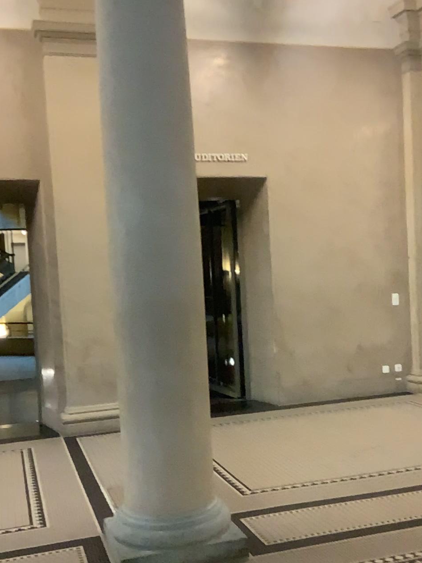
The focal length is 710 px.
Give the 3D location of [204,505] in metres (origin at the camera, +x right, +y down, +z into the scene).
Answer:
(-0.03, 1.28, 4.04)

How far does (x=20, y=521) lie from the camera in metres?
4.64

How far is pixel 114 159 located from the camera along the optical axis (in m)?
3.83

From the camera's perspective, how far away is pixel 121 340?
3.92m

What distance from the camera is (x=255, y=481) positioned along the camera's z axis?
4.85 metres

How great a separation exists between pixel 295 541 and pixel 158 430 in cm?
101

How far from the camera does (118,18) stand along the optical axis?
12.6 ft

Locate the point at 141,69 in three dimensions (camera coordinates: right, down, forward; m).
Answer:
(-0.38, -1.15, 3.92)

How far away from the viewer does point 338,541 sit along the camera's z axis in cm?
397

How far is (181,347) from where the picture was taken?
4005 mm

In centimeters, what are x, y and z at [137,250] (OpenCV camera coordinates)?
(-40, -17, 390)

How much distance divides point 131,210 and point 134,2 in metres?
1.11

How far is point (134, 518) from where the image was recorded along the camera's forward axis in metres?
3.95

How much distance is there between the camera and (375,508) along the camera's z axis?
4.38 metres

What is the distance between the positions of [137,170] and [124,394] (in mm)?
1232
